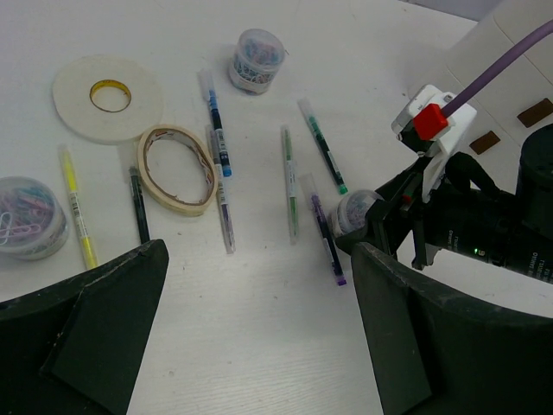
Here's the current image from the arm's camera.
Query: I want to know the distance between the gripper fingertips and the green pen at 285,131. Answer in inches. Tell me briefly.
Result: Looks like 12.3 inches.
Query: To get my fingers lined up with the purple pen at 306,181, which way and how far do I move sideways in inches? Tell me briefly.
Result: It's 1.9 inches right.
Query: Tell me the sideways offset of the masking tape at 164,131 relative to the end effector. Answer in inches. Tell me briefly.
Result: About 4.4 inches left, I think.
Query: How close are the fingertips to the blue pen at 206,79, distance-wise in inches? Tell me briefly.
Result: 13.2 inches from the fingertips.
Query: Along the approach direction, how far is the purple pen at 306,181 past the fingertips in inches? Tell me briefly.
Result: Roughly 8.5 inches.
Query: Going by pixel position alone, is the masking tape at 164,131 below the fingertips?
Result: No.
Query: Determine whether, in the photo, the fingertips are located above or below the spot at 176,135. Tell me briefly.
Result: The fingertips appear below the spot at 176,135 in the photo.
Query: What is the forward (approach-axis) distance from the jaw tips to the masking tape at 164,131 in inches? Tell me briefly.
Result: Around 8.6 inches forward.
